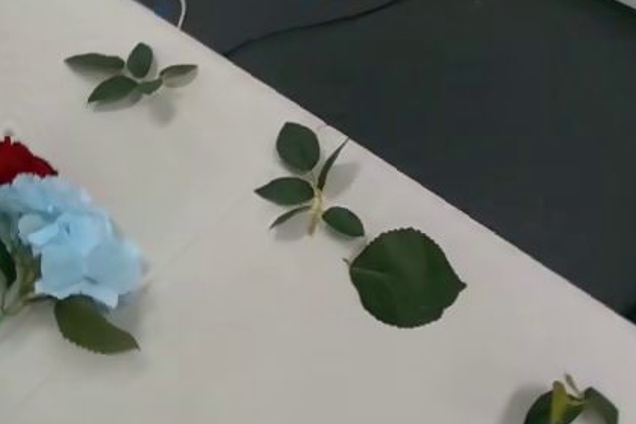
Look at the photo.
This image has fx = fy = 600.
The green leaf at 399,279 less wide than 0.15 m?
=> yep
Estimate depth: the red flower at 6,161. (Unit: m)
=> 0.533
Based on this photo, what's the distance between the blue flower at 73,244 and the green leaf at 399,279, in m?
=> 0.278
